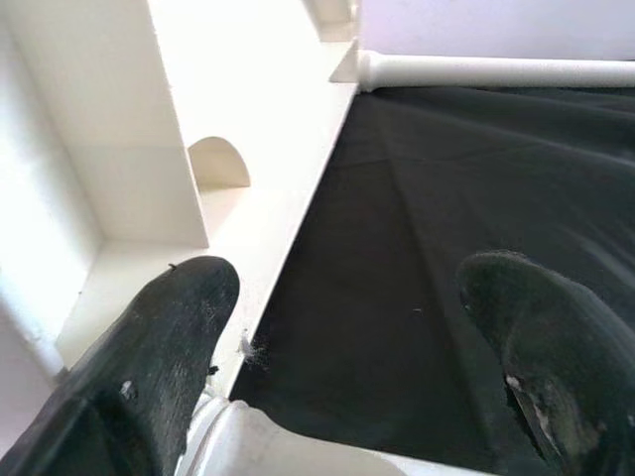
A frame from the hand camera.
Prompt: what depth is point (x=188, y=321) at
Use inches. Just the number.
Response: 2.9

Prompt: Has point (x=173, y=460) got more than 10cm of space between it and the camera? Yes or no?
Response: no

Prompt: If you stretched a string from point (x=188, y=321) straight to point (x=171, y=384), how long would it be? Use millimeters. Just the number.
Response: 11

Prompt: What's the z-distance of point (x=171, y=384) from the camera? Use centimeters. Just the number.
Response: 6.7

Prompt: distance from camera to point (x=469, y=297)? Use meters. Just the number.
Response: 0.097

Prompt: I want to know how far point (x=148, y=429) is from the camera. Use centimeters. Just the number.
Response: 6.2

